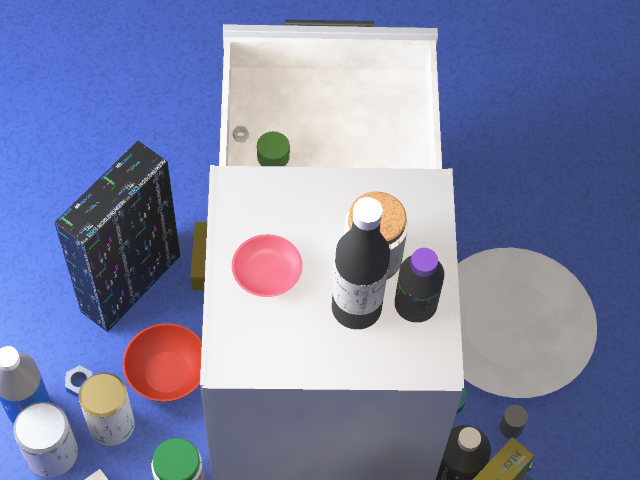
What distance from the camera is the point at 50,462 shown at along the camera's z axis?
1.876 meters

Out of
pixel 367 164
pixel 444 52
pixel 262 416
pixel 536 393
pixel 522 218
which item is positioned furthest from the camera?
pixel 444 52

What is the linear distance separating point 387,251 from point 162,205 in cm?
54.4

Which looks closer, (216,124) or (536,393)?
(536,393)

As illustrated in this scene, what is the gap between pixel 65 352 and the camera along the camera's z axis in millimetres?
2025

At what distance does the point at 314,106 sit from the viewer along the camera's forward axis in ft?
6.060

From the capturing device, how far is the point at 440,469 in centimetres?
189.6

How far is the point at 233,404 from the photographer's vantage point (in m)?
1.606

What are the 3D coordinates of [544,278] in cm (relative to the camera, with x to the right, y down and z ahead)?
(34.5, 5.9, 209.5)

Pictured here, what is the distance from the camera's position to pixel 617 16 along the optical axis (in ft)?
7.726

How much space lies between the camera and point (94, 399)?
1861 millimetres

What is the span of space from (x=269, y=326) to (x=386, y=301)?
143 mm

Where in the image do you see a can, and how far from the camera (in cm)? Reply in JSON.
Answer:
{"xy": [107, 409], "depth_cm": 185.4}

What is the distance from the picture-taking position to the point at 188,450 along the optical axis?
1840 mm

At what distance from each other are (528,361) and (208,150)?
614 millimetres

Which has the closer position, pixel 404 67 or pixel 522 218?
pixel 404 67

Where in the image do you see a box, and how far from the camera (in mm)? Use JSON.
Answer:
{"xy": [120, 235], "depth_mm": 1877}

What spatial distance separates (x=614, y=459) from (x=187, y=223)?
740 mm

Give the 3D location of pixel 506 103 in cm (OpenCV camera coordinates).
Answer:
(31.0, -22.7, 226.1)
